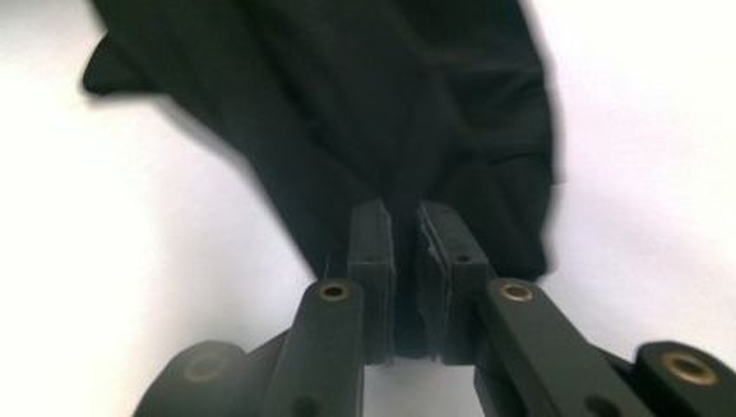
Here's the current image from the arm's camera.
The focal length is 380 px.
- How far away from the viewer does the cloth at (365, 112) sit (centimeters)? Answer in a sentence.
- It's 14.2 cm away.
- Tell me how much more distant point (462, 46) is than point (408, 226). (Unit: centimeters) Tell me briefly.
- by 6.7 cm
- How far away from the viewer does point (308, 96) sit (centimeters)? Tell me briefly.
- Approximately 15.0 cm.
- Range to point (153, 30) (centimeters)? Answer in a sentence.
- I'd say 17.0 cm.
